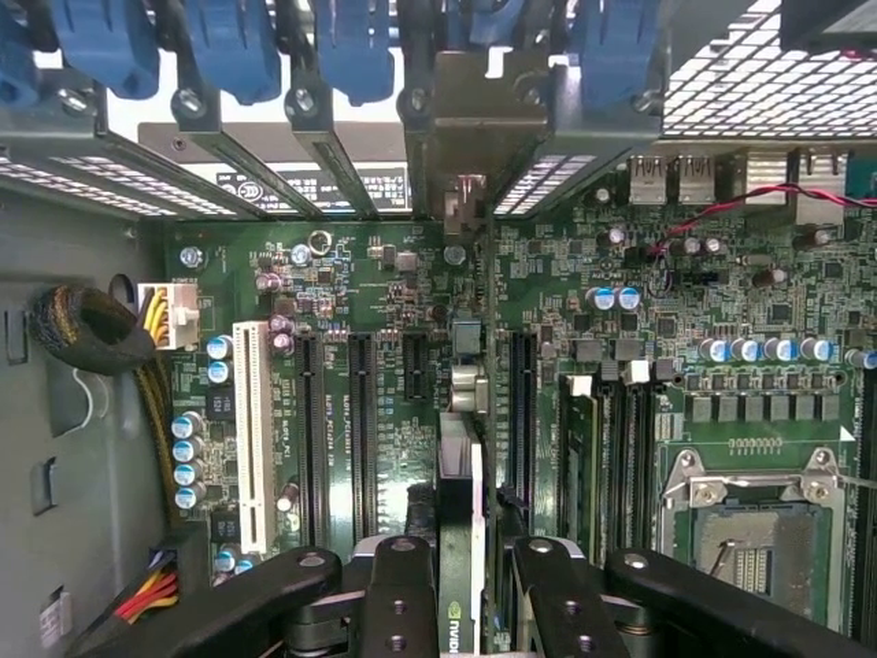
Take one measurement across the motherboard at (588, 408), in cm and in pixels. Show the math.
Physical span: about 27.8 cm
Endpoints: (172, 387), (866, 422)
Span in pixels = sqrt((866 - 172)^2 + (422 - 387)^2) = 695 px
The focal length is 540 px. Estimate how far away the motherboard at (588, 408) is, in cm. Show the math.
Distance = focal length * physical span / span in pixels = 540 * 27.8 / 695 = 21.6 cm
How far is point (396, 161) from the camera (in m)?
0.13
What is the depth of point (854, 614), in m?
0.22
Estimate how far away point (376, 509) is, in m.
0.21
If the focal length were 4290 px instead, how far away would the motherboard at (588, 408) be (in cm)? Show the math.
Distance = focal length * physical span / span in pixels = 4290 * 27.8 / 695 = 171.6 cm
